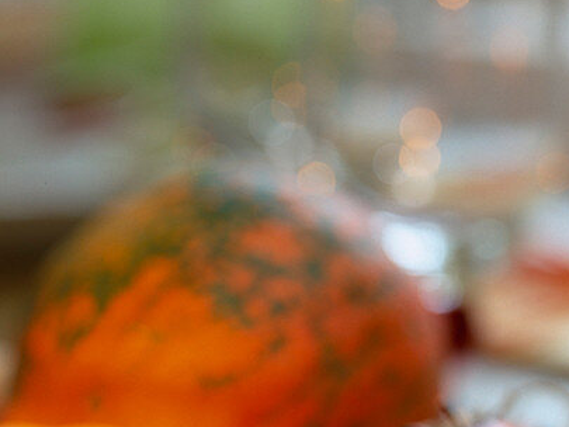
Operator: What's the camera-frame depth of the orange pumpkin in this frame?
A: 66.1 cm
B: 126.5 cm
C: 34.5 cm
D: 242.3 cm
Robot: A
